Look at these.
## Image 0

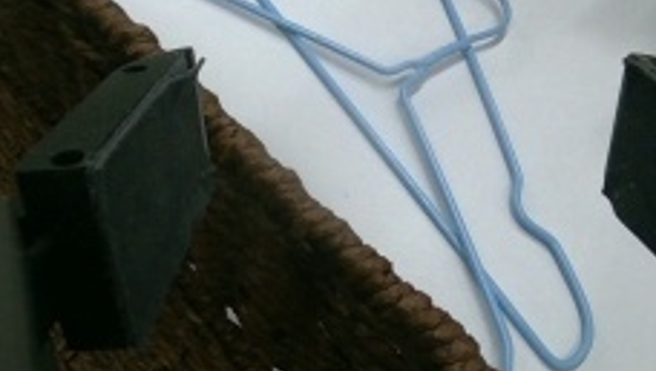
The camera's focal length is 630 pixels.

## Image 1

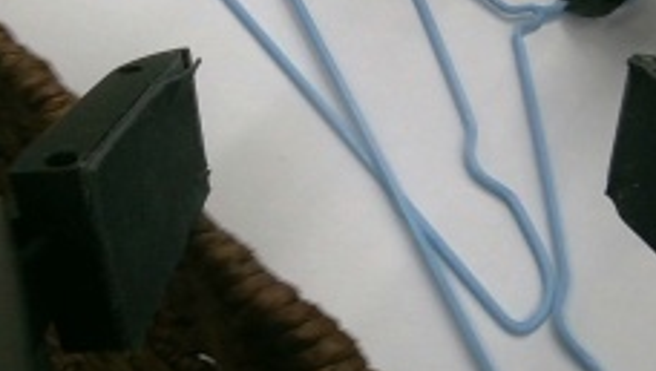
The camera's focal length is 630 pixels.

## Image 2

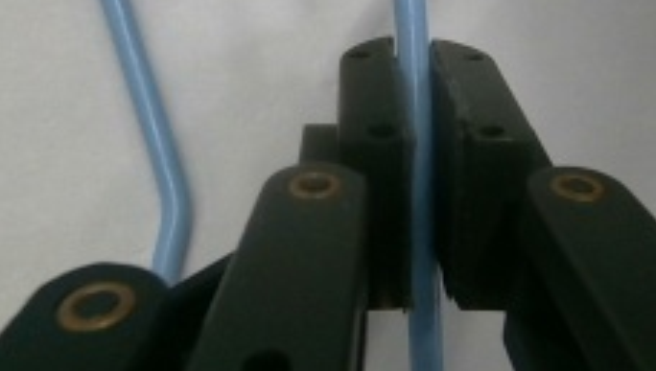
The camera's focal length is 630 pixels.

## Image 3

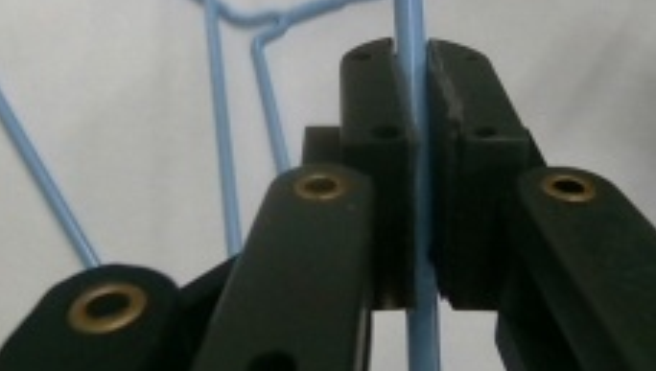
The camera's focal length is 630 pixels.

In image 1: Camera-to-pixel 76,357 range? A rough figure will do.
Pixel 76,357 lies at roughly 204mm from the camera.

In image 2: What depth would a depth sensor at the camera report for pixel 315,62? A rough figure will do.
Pixel 315,62 is at a depth of 116mm.

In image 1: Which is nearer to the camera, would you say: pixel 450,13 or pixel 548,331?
In the comparison between pixel 450,13 and pixel 548,331, the closer to the camera is pixel 548,331.

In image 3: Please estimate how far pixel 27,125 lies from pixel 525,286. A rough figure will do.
In the real scene, pixel 27,125 and pixel 525,286 are separated by 200mm, point to point.

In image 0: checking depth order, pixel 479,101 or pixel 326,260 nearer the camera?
Checking pixel 479,101 against pixel 326,260, the one with less depth is pixel 326,260.

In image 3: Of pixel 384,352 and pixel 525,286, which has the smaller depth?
Out of pixel 384,352 and pixel 525,286, closest to the camera is pixel 525,286.

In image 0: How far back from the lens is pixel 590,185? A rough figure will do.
Pixel 590,185 has a depth from the camera of 299mm.

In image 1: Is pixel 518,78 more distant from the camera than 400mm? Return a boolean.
false

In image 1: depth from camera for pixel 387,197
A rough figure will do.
Pixel 387,197 sits 250mm from the camera.

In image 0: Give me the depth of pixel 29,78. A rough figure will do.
The camera depth at pixel 29,78 is 247mm.

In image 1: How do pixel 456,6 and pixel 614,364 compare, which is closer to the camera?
Of pixel 456,6 and pixel 614,364, the shallower in depth is pixel 614,364.

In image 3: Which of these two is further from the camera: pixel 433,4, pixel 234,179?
Out of pixel 433,4 and pixel 234,179, the one further from the camera is pixel 433,4.

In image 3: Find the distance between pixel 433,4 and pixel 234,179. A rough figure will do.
Taking depth into account, pixel 433,4 and pixel 234,179 are 145mm apart.

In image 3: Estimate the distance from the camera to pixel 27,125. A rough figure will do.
Measured from the camera, pixel 27,125 is 226mm away.

